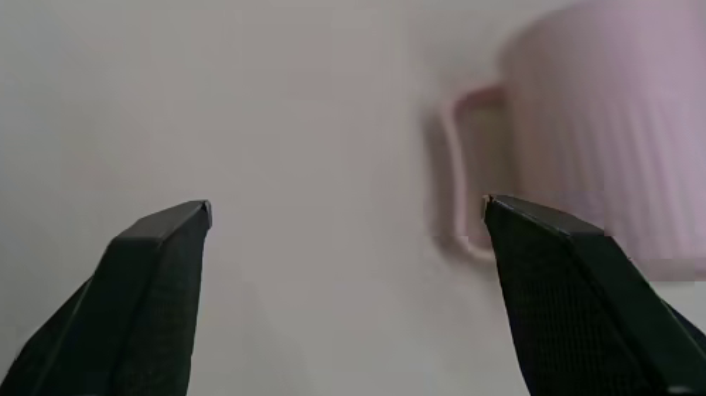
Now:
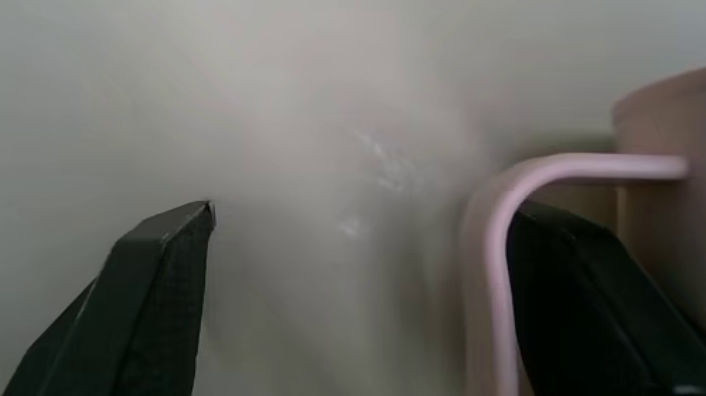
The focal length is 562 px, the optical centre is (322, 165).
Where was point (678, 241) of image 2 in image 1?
[541, 58]
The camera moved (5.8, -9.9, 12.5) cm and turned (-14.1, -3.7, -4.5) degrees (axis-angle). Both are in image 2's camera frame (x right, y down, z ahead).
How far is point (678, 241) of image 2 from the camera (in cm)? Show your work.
Match in image 1: (541, 58)
Lens distortion: small
Corrected for the turn = (541, 58) rotated by (14.1, 3.7, 4.5) degrees = (618, -79)
Disparity in y = -79 - 241 = -320 px
Pixels from centre = -79 - 165 = -244 px
Depth = (focal length * move down - pixels from centre * move ahead) / disparity = (562 * (-9.9) - (-244) * 12.5) / (-320) = (-5563.8 - (-3050)) / (-320) = -2513.8 / (-320) = 7.9 cm
